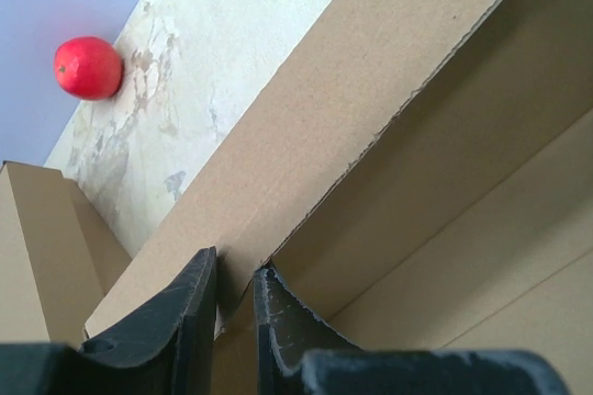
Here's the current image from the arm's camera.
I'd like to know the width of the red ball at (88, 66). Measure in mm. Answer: That'd be about 78 mm.
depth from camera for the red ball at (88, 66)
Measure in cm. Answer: 49.9 cm, roughly.
